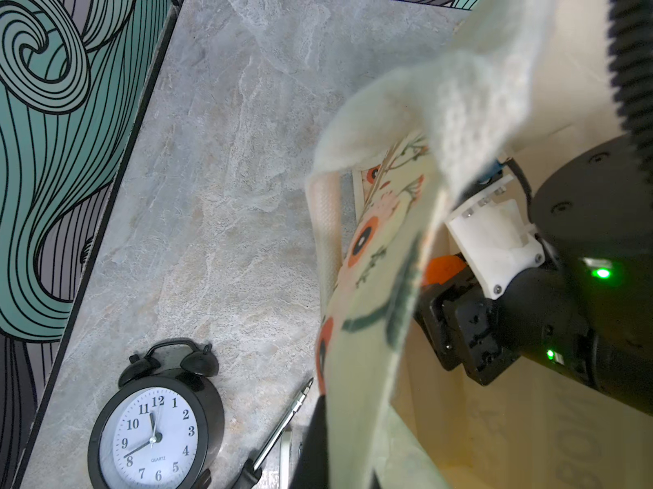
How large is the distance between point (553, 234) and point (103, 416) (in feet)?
1.161

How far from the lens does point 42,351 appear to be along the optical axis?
32.6 centimetres

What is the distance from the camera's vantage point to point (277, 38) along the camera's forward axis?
0.407 metres

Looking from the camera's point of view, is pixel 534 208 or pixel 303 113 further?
pixel 303 113

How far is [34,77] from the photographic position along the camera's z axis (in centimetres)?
29.3

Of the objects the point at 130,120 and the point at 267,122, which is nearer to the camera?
the point at 267,122

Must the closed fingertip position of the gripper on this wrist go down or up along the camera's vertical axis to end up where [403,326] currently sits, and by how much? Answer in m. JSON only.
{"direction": "up", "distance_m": 0.035}

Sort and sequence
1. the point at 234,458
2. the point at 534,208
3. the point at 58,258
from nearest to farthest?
the point at 534,208, the point at 234,458, the point at 58,258

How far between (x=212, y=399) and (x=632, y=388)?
30.1 centimetres

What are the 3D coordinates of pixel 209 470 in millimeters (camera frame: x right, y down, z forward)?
(-115, 209, 267)

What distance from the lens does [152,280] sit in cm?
31.7

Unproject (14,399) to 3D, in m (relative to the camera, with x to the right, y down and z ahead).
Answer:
(-0.344, 0.160, 0.302)

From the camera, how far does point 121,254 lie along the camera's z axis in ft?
1.064

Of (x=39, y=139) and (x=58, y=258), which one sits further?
(x=58, y=258)

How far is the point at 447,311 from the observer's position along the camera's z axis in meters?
0.186

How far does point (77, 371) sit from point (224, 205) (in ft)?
0.741

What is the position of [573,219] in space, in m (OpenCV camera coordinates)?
(0.089, -0.009, 0.098)

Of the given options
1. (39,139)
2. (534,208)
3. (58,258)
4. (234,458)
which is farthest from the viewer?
(58,258)

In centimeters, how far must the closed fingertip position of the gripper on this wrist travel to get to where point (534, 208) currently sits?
11.2

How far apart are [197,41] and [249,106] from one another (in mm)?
132

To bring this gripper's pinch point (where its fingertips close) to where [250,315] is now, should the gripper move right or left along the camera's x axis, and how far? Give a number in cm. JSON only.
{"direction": "left", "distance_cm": 8.5}

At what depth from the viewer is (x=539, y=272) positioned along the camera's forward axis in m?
0.172

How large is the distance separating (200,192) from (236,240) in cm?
7.7

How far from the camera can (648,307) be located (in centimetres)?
8.8

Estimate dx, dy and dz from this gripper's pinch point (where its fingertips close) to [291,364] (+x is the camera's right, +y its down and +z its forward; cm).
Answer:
(-3.8, 6.9, 20.0)

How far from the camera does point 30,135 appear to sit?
0.966ft

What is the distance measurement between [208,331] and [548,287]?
0.304 metres
